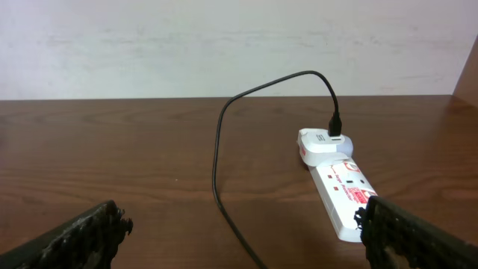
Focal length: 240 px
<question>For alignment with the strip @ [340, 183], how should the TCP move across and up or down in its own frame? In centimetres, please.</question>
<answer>You'd move 13.1 cm to the right and 11.5 cm down.</answer>
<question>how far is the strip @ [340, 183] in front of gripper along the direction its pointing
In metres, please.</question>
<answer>0.184 m along the approach axis.</answer>
